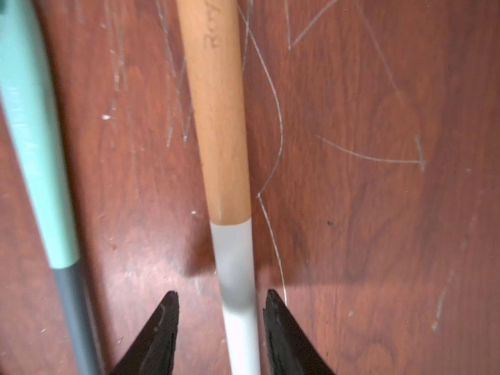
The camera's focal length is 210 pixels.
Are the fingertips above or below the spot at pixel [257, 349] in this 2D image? In the 2D image, the fingertips are above the spot at pixel [257, 349].
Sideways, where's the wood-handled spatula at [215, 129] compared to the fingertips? Looks like 3 mm left.
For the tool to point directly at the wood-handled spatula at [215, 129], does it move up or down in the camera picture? It has to go up to point at the wood-handled spatula at [215, 129].
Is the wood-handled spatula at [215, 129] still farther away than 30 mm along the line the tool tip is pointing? no
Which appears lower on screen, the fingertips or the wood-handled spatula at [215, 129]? The fingertips are lower in the picture.
